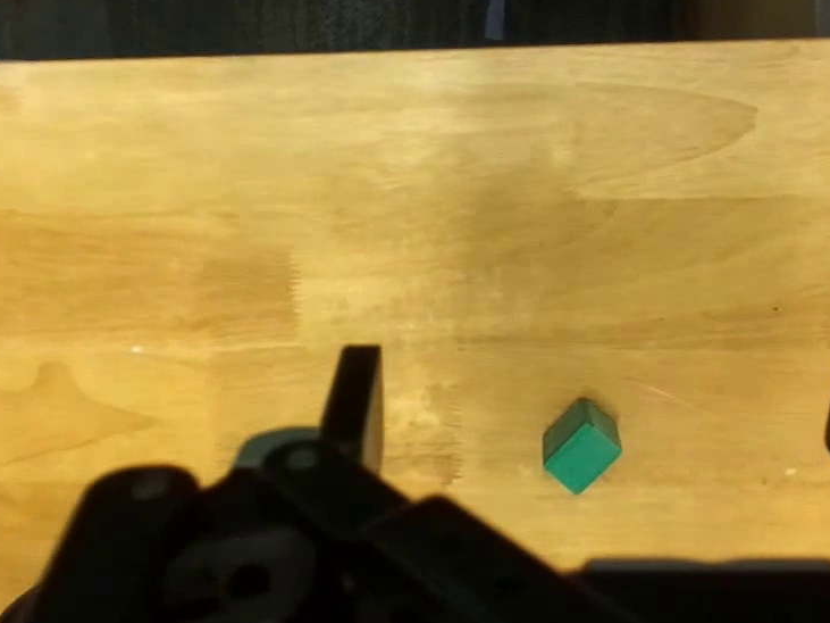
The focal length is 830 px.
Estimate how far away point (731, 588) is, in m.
0.092
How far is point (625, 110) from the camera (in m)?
0.397
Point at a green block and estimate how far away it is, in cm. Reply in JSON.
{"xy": [581, 448], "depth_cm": 40.5}
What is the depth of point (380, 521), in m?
0.095
